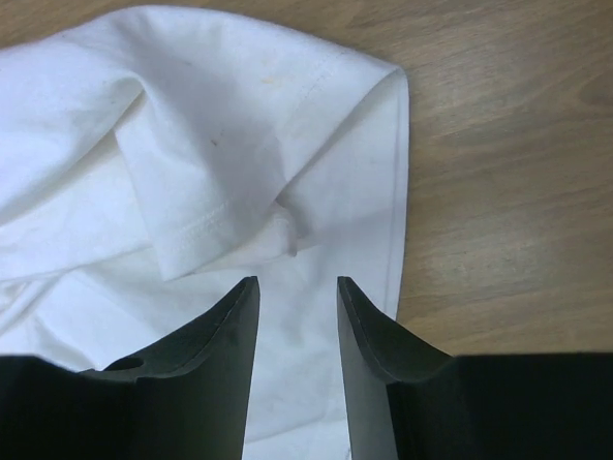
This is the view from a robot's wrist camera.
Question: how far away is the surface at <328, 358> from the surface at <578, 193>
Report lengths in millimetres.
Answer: 142 mm

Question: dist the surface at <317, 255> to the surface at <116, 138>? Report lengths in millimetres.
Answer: 105 mm

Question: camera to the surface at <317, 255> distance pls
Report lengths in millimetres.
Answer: 201 mm

